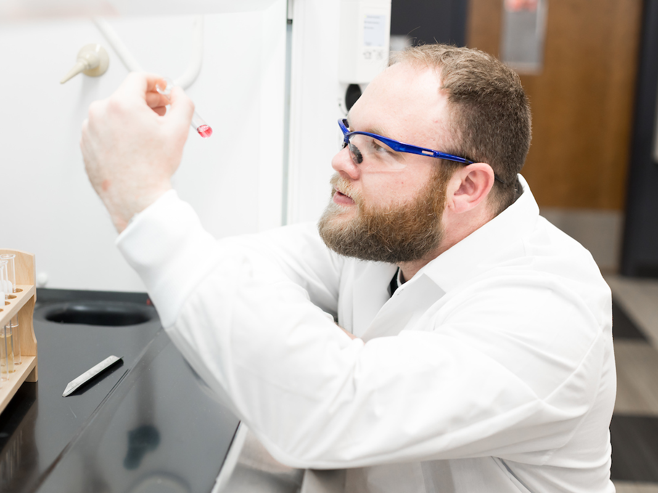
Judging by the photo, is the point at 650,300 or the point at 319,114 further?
the point at 650,300

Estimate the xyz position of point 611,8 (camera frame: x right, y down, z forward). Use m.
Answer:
(1.71, -1.44, 3.77)

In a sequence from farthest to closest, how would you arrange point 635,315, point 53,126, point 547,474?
point 635,315, point 53,126, point 547,474

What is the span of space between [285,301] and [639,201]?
3.69m

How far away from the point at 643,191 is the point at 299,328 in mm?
3696

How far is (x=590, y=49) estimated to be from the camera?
3.86 m

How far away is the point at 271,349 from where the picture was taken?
2.22 feet

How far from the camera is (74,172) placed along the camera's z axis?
1358 millimetres

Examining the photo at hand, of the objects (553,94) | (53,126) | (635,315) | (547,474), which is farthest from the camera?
(553,94)

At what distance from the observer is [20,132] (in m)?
1.33

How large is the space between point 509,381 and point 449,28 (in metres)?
2.28

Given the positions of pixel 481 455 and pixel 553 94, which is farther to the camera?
pixel 553 94

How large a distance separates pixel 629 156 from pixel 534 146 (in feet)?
1.89

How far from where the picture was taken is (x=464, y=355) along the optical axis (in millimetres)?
710

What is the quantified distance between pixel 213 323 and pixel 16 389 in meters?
0.36

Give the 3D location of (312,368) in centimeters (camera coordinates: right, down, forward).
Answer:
(-2, 13, 68)

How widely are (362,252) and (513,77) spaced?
373 mm

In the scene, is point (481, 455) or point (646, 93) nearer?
point (481, 455)

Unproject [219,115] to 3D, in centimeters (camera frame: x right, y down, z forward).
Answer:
(-23, -28, 133)

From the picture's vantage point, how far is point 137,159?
0.68m

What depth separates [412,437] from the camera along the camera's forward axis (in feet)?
2.24

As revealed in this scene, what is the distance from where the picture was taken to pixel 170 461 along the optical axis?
761 millimetres

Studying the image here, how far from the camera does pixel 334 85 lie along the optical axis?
1330mm
